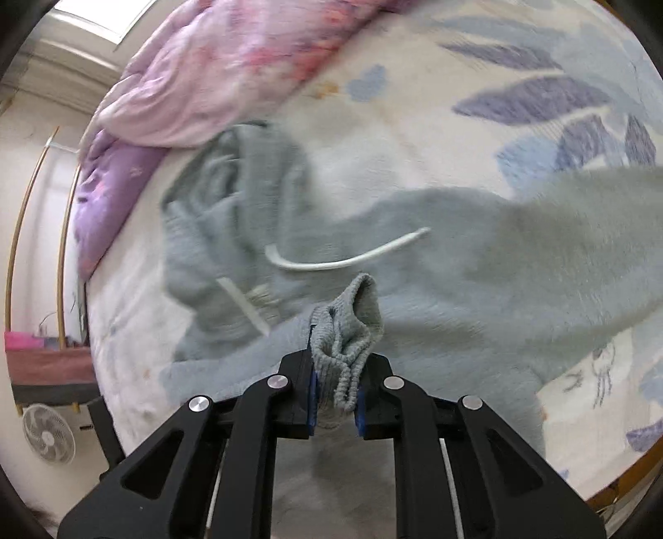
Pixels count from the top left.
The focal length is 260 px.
Does the surface at x=243, y=213 lie beyond 200 mm of the camera?
Answer: yes
The surface at x=428, y=331 is how far from the camera? A rough figure will do. Use a full sentence.
Answer: Measured from the camera, the surface at x=428, y=331 is 201 mm away.
Please report how much more distance separates the camera from the surface at x=280, y=134 than from the surface at x=519, y=121. A rough figure will do. Use a full sentence.
Answer: The range offset of the surface at x=280, y=134 beyond the surface at x=519, y=121 is 137 mm.
In this picture, how far from the camera is the surface at x=528, y=311? A rough figure will do. Use a full sentence.
Answer: The range from the camera to the surface at x=528, y=311 is 170 mm.
For the log: distance between the surface at x=414, y=220 and the surface at x=243, y=213? A rough figure will do. Use a full sentence.
Answer: The straight-line distance between the surface at x=414, y=220 and the surface at x=243, y=213 is 198 mm.
So how far is the surface at x=528, y=311 from the surface at x=419, y=253? A rough figure will do. Use a full sentence.
Answer: The real-world distance between the surface at x=528, y=311 and the surface at x=419, y=253 is approximately 116 mm.
